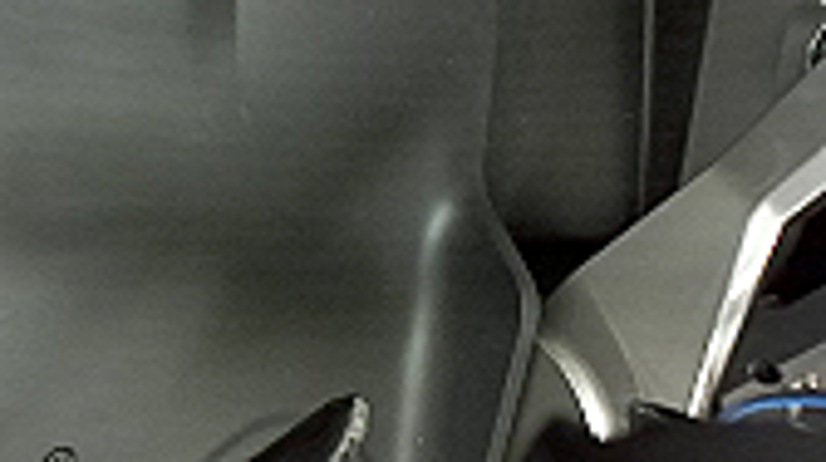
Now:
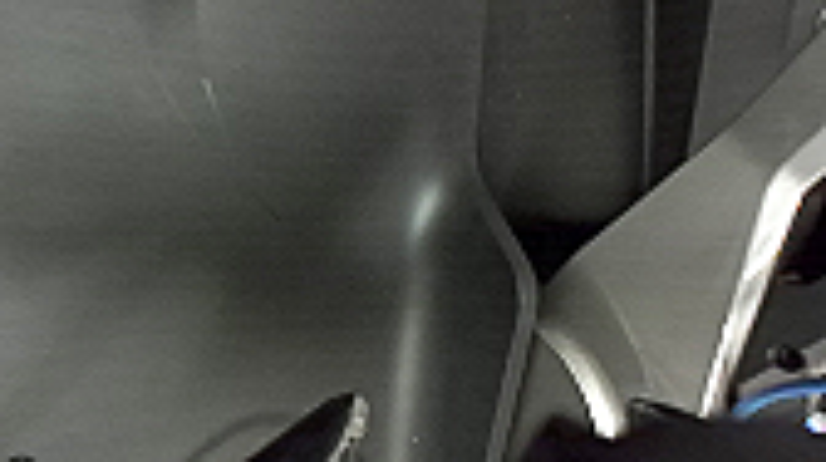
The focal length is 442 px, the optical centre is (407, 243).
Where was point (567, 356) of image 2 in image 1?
[566, 367]
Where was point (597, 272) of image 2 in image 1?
[595, 289]
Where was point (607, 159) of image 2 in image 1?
[605, 177]
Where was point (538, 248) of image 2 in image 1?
[538, 261]
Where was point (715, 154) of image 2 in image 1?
[705, 184]
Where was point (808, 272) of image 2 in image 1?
[788, 293]
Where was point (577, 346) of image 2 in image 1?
[576, 358]
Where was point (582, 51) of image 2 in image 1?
[585, 74]
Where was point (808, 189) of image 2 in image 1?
[789, 219]
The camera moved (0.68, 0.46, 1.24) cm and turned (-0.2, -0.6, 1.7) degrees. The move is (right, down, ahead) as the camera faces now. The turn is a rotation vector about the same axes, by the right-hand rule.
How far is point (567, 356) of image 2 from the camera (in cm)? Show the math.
In image 1: (566, 367)
Lens distortion: small
Without the rotation = (566, 367) rotated by (0.2, 0.6, -1.7) degrees = (575, 361)
Disparity in x = 575 - 567 = 8 px, too small to triangulate
Depth by eye ≈ 18.6 cm
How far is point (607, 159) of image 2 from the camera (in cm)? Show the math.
In image 1: (605, 177)
Lens distortion: small
Without the rotation = (605, 177) rotated by (0.2, 0.6, -1.7) degrees = (609, 169)
Disparity in y = 169 - 159 = 10 px
Pixels from centre = 169 - 243 = -74 px
Depth = (focal length × move down - pixels from centre × move ahead) / disparity = (442 × 0.46 - (-74) × 1.24) / 10 = (203.32 - (-91.76)) / 10 = 295.08 / 10 = 29.5 cm
